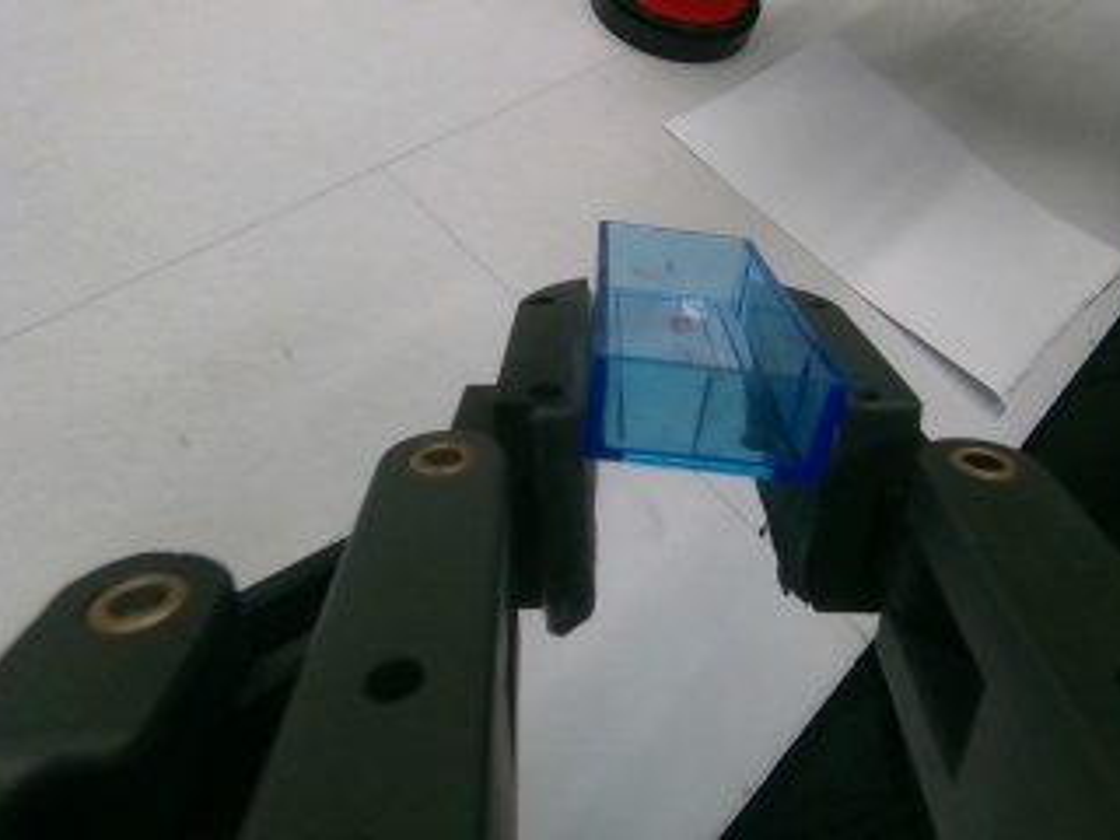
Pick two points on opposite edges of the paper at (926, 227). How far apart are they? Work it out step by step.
True size ≈ 14.8 cm
Edge pixels: (741, 87), (1060, 328)
Size in pixels = √((1060 - 741)² + (328 - 87)²) = 400 px
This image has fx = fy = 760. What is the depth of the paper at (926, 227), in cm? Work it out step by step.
Depth = focal length · true size / size in pixels = 760 · 14.8 / 400 = 28.1 cm
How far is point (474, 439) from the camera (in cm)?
8.5
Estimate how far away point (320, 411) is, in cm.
19.3
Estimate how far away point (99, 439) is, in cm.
17.7
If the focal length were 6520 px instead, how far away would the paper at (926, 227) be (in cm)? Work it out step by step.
Depth = focal length · true size / size in pixels = 6520 · 14.8 / 400 = 241.2 cm
